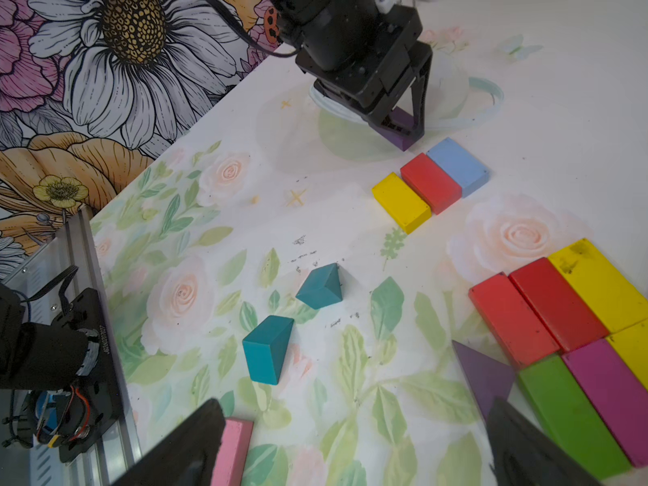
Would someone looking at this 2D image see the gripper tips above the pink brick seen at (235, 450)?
Yes
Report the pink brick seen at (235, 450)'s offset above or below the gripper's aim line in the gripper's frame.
Down: 14.3 cm
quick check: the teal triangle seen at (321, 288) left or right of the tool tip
Left
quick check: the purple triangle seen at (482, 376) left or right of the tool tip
Right
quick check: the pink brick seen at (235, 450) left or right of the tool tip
Left
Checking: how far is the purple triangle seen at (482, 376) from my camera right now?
Around 17.5 cm
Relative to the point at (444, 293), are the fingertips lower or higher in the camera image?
Lower
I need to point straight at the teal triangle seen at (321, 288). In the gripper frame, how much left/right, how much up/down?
Left: 3.0 cm and down: 4.6 cm
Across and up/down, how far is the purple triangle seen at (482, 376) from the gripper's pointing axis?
Right: 8.2 cm and down: 5.6 cm
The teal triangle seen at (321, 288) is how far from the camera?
Around 24.0 cm
